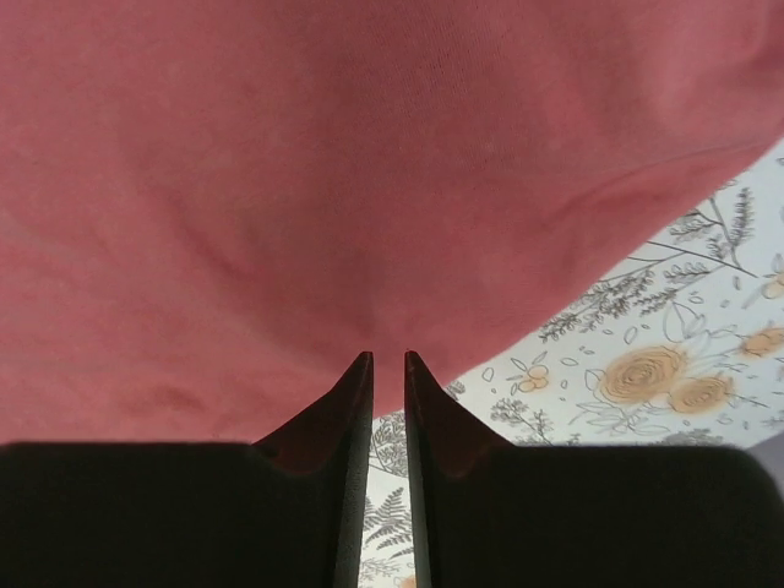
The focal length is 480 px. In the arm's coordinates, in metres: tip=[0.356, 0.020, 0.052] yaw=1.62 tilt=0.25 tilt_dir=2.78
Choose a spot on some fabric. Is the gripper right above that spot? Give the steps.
Fabric: pixel (254, 192)
Going straight down, the gripper lands at: (381, 306)
Offset right in the image ≈ -0.036 m
Offset up in the image ≈ 0.046 m
Image right, in the arm's axes = (cos(yaw), sin(yaw)) = (cos(1.62), sin(1.62)) = (-0.049, 0.999)
Image up, in the arm's axes = (-sin(yaw), cos(yaw)) = (-0.999, -0.049)
Move = offset right × image right + offset up × image up = -0.036 × (-0.049, 0.999) + 0.046 × (-0.999, -0.049) = (-0.044, -0.038) m
Target = tip + move = (0.356, 0.020) + (-0.044, -0.038) = (0.312, -0.018) m
Distance to move = √((-0.044)² + (-0.038)²) = 0.058 m
Lined up (within 0.02 m)? 0.058 ≥ 0.02, so no
